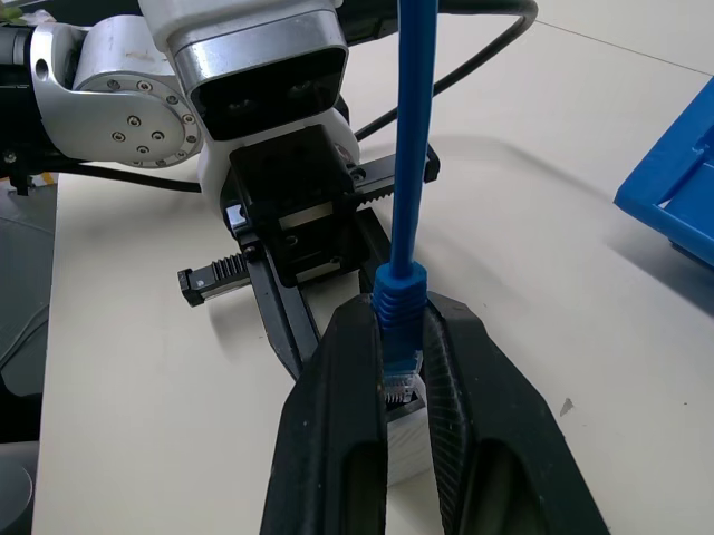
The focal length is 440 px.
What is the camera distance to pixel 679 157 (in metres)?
0.15

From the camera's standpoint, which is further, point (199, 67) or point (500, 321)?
point (500, 321)

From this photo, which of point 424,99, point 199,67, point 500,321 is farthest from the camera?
point 500,321

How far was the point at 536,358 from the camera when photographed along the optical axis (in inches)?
6.32

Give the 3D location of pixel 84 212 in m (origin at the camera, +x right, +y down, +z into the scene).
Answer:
(-0.162, -0.034, 0.263)

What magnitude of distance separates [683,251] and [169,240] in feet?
0.79

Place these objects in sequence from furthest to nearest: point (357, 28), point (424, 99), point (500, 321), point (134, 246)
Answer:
point (134, 246) > point (500, 321) > point (357, 28) > point (424, 99)

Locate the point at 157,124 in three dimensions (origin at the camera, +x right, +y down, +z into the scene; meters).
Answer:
(-0.087, -0.064, 0.195)

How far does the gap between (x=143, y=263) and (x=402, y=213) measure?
0.19 m

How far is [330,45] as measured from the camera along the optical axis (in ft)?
0.35

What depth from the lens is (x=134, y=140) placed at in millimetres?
199

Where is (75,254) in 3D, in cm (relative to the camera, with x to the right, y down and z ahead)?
(-15.2, -0.7, 23.9)

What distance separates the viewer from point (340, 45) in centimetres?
10.7

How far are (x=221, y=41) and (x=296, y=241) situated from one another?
0.221 ft

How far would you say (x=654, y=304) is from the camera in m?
0.17

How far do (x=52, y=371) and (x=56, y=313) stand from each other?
3.5cm

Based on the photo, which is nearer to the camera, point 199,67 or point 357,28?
point 199,67

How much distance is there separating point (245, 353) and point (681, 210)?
167mm

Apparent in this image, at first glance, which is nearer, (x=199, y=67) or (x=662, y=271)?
(x=199, y=67)

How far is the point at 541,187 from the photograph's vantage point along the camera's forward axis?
221mm

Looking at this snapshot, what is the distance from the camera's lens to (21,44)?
0.18 metres

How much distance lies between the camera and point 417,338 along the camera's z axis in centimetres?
9.0
